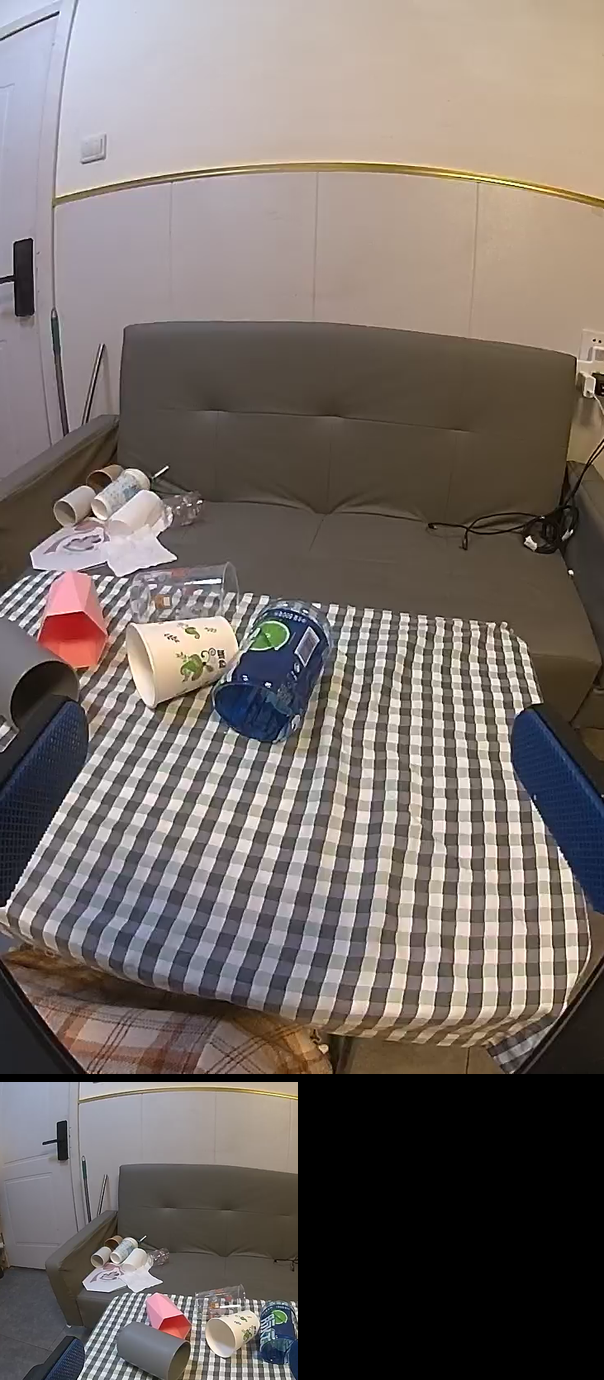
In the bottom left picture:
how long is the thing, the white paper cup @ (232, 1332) 9.7 centimeters
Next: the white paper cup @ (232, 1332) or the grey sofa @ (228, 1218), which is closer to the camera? The white paper cup
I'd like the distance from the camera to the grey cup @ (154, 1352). 34.5 centimeters
